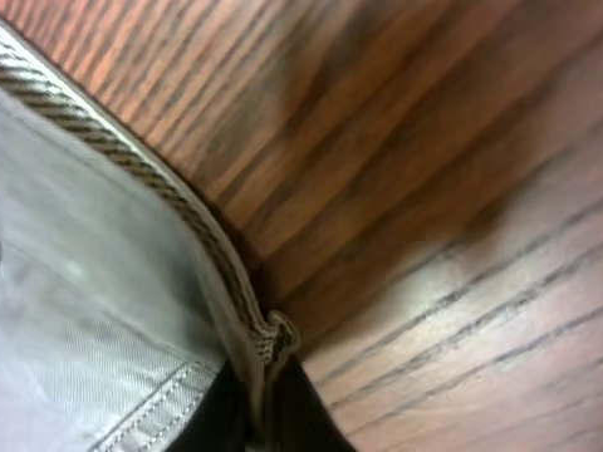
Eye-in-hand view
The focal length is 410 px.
(1) What's the distance from my viewpoint to point (254, 128)? Use a full sentence.
Solution: The distance from the camera to point (254, 128) is 7.4cm.
(2) Does point (361, 111) sit beyond the 10cm mark from the camera? Write 1 for yes and 0 for no.
Solution: 0
(3) Depth of point (127, 293) from the viewer? Use a full sentence.
Solution: The depth of point (127, 293) is 8.7cm.
(4) Checking: how far is point (361, 111) from point (338, 230)? Use a full sentence.
Solution: A string stretched from point (361, 111) to point (338, 230) would measure 2.4cm.
(5) For this image, determine the depth of point (255, 74). Use a full sentence.
Solution: Point (255, 74) lies at roughly 7.1cm from the camera.
(6) What's the range from the camera to point (23, 150)? Use a full sentence.
Solution: Point (23, 150) appears at a camera distance of 7.6cm.
